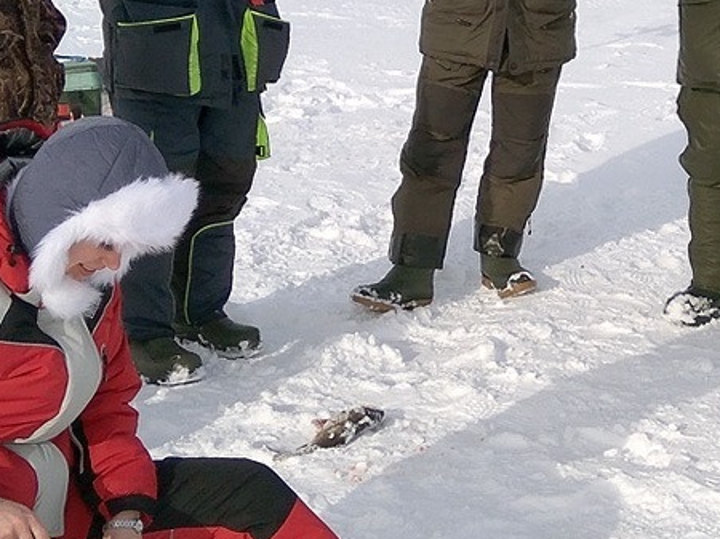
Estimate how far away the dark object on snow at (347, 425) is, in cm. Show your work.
Opposite edges: (309, 444), (385, 411)
Real span ≈ 24.3 cm
Apparent span = sqrt((385 - 309)^2 + (444 - 411)^2) = 83 px
Focal length ≈ 1290 px
Distance = focal length * real span / apparent span = 1290 * 24.3 / 83 = 377.7 cm
